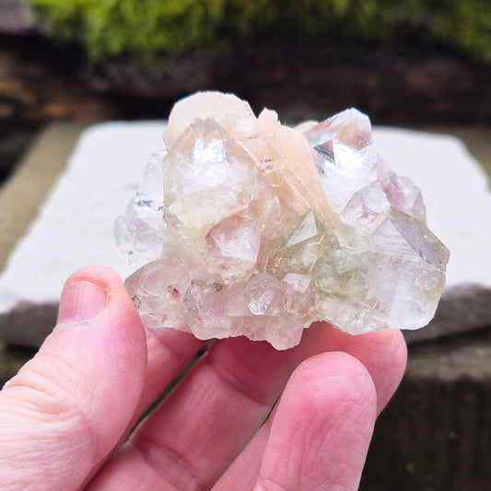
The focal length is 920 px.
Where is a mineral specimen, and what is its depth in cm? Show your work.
Position in the image: (276, 227)
Endpoints: (130, 203), (448, 258)
Size in pixels = √((448 - 130)² + (258 - 203)²) = 323 px
Actual size ≈ 6.4 cm
Distance from the camera = focal length · actual size / size in pixels = 920 · 6.4 / 323 = 18.2 cm
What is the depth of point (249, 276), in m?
0.182
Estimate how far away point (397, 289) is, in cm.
17.9
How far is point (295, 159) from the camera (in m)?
0.184
